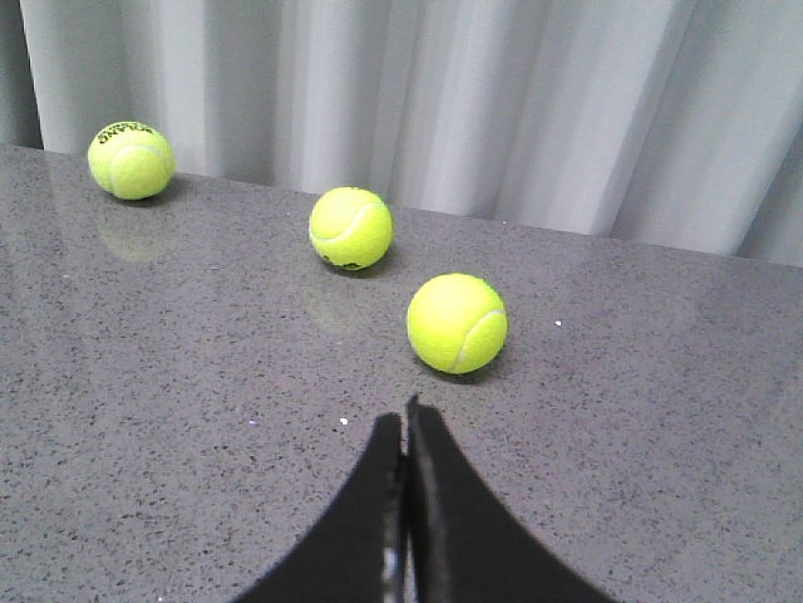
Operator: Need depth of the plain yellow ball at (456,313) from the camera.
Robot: Roughly 38.8 centimeters.
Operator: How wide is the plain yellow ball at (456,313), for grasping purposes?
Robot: About 6.6 centimeters, judging by the image.
